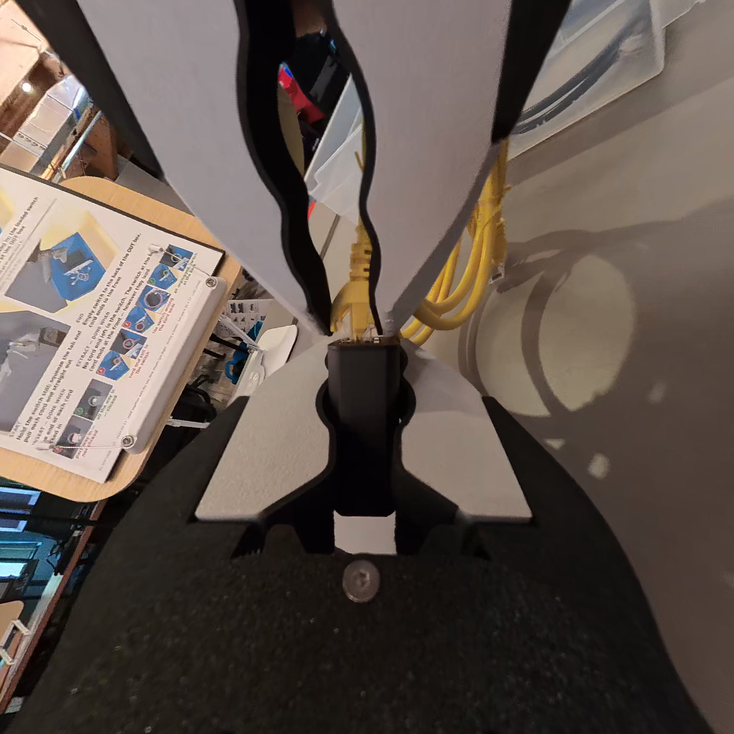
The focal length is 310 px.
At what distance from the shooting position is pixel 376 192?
6.1cm

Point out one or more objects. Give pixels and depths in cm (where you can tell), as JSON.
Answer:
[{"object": "grey table", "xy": [635, 198], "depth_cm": 16.4}, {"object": "tied coil", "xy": [472, 270], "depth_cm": 15.9}, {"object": "clear plastic tub", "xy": [595, 59]}, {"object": "small black switch", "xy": [363, 417], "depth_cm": 8.8}]

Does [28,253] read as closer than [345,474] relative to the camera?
No

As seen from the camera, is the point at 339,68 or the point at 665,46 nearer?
the point at 665,46

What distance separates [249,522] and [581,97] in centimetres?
30.7

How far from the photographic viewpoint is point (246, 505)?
0.210 ft

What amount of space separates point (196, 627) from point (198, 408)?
176.0 centimetres

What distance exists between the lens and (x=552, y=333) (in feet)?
0.553

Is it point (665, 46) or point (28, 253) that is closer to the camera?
point (665, 46)

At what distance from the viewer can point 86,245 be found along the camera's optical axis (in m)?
0.359

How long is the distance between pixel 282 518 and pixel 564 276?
0.627ft

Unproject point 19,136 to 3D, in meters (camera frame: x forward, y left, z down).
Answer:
(3.653, 4.124, -2.737)

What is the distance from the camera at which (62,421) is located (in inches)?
12.80

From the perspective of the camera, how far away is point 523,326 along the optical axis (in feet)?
0.602

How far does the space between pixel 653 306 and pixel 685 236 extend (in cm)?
3.6

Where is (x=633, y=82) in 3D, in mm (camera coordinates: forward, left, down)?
(191, -165, -177)

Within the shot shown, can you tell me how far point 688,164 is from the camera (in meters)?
0.151

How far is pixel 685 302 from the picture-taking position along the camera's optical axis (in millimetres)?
131
